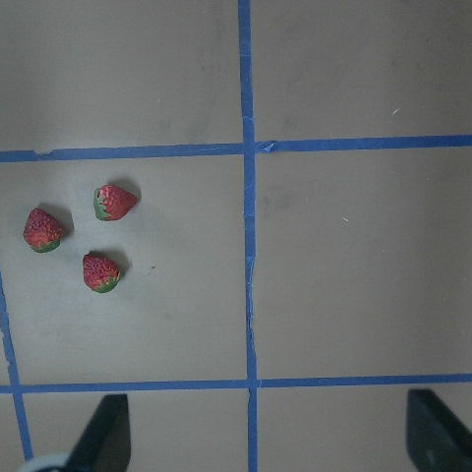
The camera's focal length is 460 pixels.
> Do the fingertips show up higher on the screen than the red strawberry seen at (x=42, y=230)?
No
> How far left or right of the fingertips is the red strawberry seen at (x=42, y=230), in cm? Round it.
Left by 18 cm
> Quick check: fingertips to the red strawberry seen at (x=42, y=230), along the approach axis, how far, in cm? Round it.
24 cm
